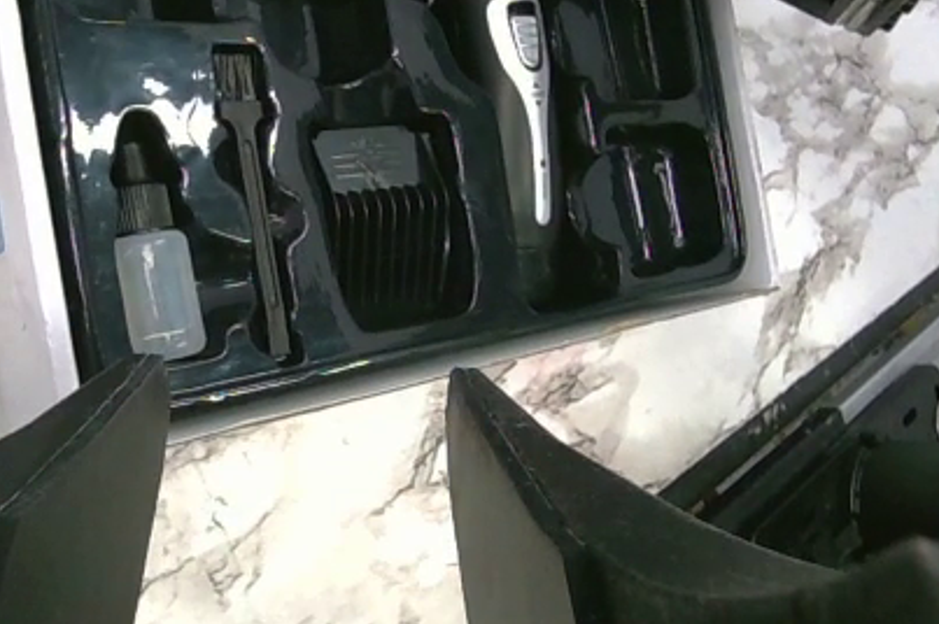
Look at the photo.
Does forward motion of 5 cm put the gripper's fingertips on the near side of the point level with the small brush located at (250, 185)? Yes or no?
Yes
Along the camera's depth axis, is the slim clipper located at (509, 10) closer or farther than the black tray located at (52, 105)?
Farther
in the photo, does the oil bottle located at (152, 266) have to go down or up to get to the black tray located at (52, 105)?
Up
